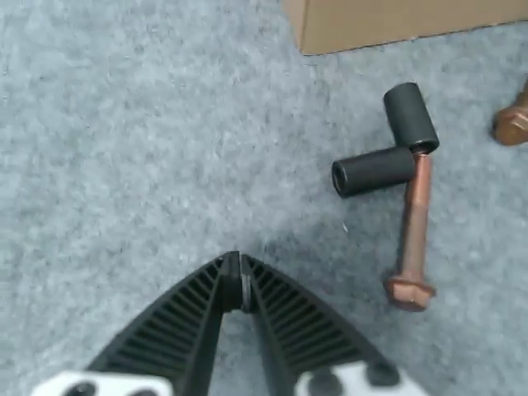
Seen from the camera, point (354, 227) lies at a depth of 6.9 in.
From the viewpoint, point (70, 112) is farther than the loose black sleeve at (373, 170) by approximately 1.1 in.
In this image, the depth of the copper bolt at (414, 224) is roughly 6.5 in.
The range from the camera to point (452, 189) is 7.2 in.
